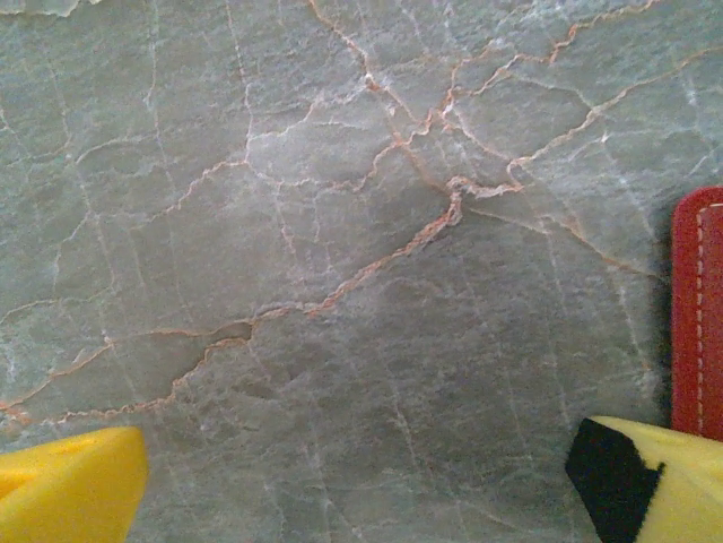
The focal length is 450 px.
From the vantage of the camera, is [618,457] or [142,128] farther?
[142,128]

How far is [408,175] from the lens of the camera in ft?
0.303

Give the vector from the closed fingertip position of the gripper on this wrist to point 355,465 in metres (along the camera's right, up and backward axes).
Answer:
(-0.001, -0.009, -0.007)

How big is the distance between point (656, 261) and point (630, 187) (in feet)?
0.051

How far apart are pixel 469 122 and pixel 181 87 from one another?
0.064 m

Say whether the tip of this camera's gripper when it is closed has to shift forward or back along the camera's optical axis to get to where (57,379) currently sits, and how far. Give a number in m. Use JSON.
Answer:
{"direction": "forward", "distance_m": 0.017}

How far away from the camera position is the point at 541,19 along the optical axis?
8.6cm

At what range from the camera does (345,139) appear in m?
0.094

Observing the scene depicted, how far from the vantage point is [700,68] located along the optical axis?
3.23 inches

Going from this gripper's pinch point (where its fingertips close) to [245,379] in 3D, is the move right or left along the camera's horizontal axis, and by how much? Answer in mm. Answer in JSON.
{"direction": "left", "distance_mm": 27}

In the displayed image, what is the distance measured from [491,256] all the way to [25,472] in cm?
9.1

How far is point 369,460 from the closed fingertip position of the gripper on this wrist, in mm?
10

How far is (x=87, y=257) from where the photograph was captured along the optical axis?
106mm

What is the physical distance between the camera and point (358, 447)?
100 mm

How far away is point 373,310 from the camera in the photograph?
0.096m

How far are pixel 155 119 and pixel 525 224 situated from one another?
0.084 metres

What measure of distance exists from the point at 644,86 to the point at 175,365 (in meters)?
0.115

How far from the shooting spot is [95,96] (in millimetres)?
102

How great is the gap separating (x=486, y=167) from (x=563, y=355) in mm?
41

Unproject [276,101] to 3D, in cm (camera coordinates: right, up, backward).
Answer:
(-1.7, 3.7, -9.5)

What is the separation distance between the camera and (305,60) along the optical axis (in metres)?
0.094

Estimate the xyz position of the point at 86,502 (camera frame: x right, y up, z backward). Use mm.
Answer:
(-46, -40, -76)

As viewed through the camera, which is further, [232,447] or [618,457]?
[232,447]

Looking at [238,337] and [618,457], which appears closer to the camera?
[618,457]

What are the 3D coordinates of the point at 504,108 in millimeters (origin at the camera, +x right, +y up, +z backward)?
(30, 33, -88)
